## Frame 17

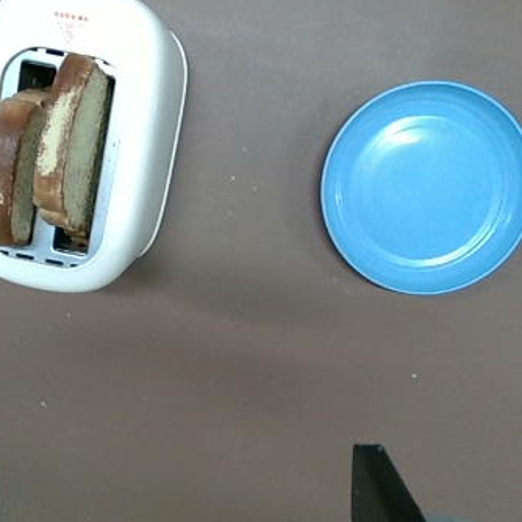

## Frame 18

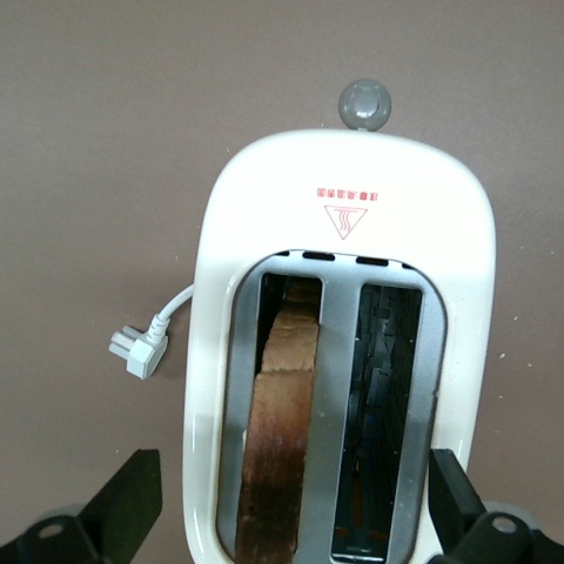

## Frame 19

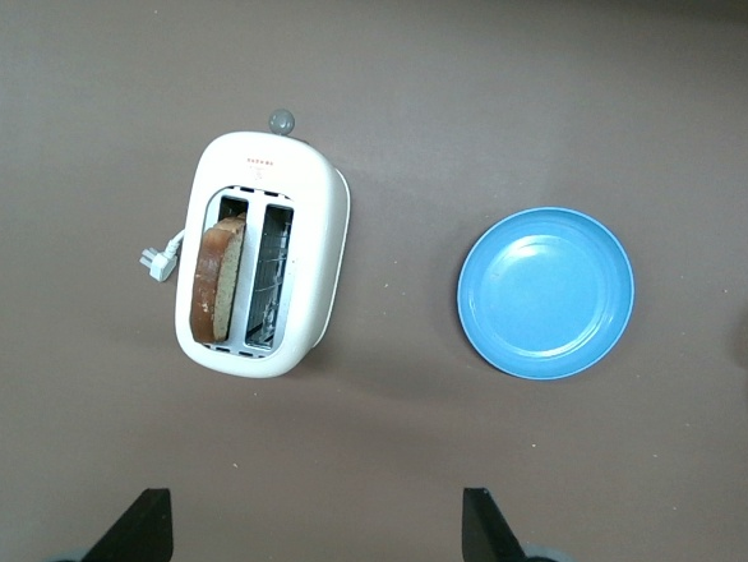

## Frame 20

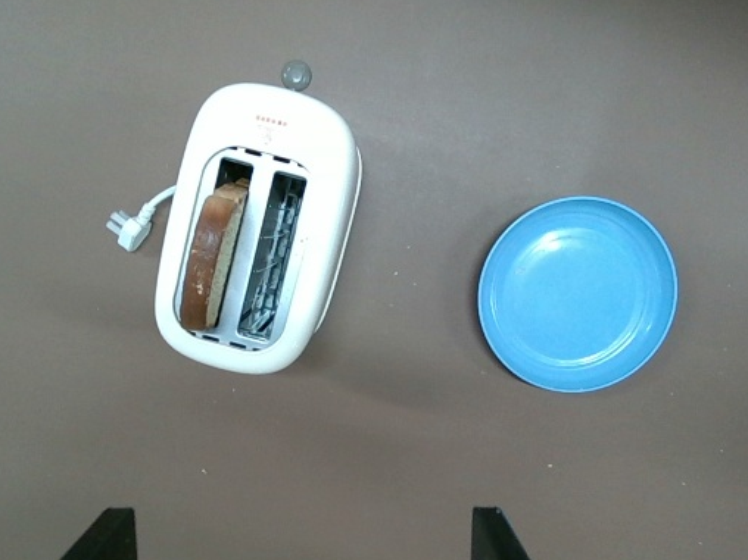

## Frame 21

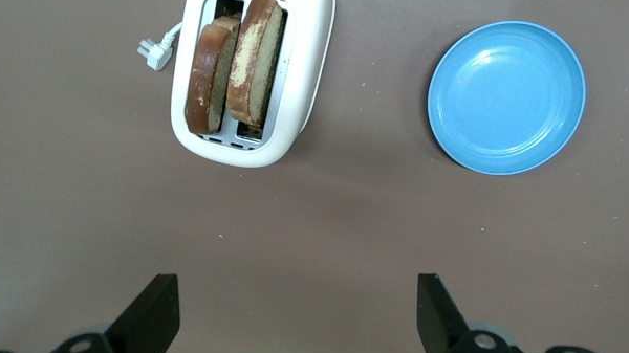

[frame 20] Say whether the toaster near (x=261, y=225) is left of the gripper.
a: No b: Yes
b
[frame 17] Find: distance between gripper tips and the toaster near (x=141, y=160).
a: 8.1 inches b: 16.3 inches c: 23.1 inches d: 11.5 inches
d
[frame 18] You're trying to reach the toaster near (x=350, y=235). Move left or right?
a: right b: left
a
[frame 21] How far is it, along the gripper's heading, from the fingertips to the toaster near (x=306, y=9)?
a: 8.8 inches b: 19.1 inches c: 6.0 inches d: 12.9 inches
a
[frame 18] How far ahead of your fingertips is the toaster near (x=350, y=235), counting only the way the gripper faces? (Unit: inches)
1.0 inches
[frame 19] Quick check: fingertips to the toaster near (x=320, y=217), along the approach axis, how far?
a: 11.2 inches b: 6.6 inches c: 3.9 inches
a
